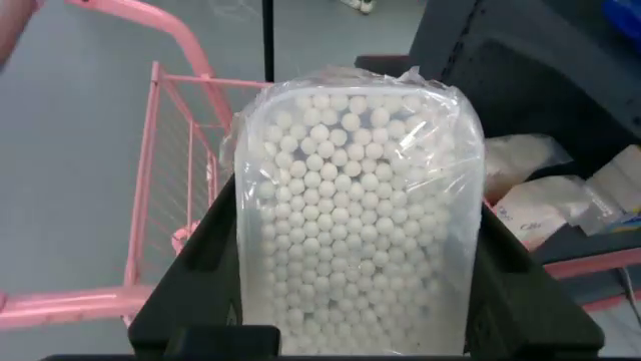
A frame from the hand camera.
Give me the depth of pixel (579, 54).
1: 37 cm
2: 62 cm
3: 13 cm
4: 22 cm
1
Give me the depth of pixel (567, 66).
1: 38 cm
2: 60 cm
1
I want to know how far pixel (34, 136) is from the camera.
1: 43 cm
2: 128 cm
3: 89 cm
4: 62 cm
2
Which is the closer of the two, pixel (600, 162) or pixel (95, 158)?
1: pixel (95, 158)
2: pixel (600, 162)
2
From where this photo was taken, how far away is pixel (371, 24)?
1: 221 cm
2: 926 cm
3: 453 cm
1
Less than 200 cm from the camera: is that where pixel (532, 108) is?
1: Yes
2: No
1
